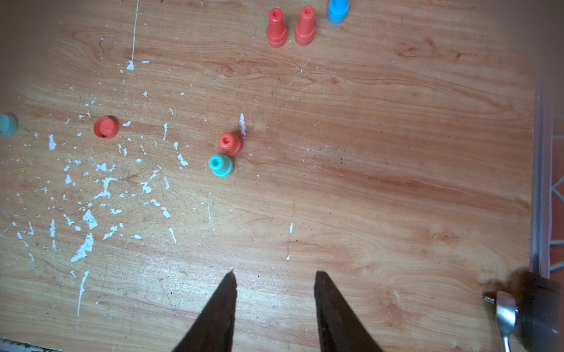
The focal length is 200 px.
Where do I need to move, side to side and up and down, to be pointing at the red stamp at (229,144)? -> In the wrist camera view, aligning the jaws with the red stamp at (229,144) takes a move of 5.5 centimeters left and 1.3 centimeters up.
Tell me how far the end effector's fingertips are from the teal stamp at (220,165). -> The gap between the jaw tips and the teal stamp at (220,165) is about 15.3 centimeters.
Tool tip moves 9 centimeters along its heading. Still short of the red stamp at (229,144) afterwards? Write 1 for yes and 0 for no. -> 1
